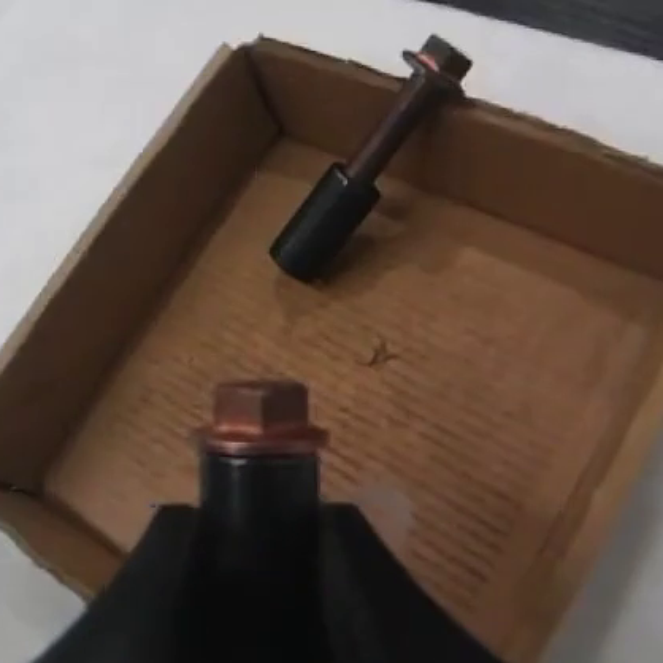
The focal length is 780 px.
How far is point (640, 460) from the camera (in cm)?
16.5
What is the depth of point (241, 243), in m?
0.261
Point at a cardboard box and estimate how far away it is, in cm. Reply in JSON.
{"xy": [113, 268], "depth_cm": 23.9}
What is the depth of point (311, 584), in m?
0.111
